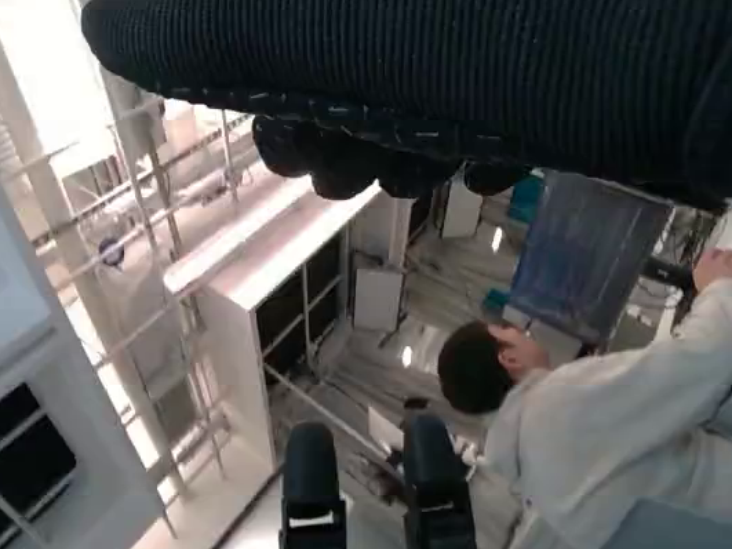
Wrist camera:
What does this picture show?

It shows a tilted indoor view with a dark ribbed object close to the camera, two black gripper fingers at the bottom, and a dark-haired person in a light top on the right.

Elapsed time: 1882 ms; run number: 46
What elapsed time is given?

The elapsed time is 1882 ms.

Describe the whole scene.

The camera looks at a bright room from a tilted angle, with white cabinet-like units and thin metal rails on the left. A person with dark hair and a light top is on the right, near a bluish panel and some clutter. A dark ribbed object fills much of the top, and two black gripper fingers reach in from the bottom.

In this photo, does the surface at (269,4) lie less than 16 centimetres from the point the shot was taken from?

Yes.

